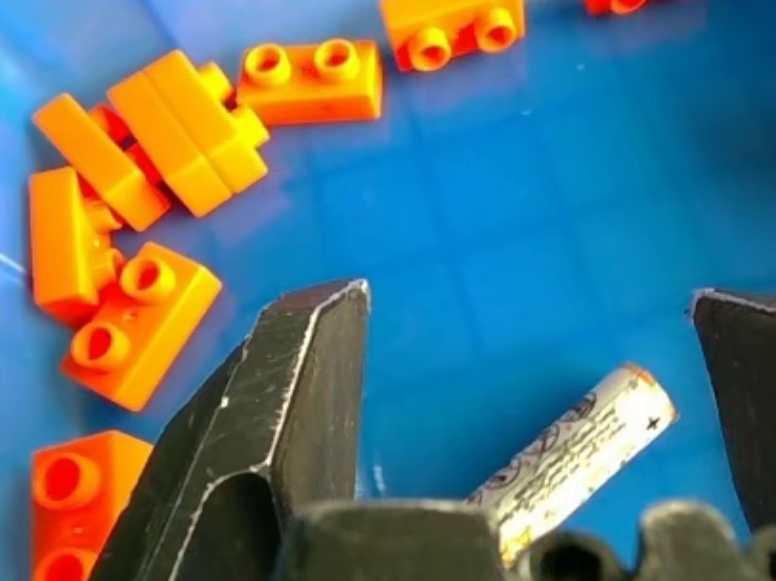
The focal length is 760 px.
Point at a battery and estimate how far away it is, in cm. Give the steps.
Location: (618, 417)
Opposite edges: (543, 430), (597, 490)
Size in pixels = √((597 − 543)² + (490 − 430)²) = 81 px
True size ≈ 1.3 cm
Depth = focal length × true size / size in pixels = 760 × 1.3 / 81 = 12.2 cm
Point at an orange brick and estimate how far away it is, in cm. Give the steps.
Location: (465, 14)
Opposite edges: (388, 39), (522, 0)
Size in pixels = √((522 − 388)² + (39 − 0)²) = 140 px
True size ≈ 3.1 cm
Depth = focal length × true size / size in pixels = 760 × 3.1 / 140 = 16.8 cm
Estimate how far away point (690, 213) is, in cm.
15.3
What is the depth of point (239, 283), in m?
0.155
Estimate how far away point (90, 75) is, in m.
0.163
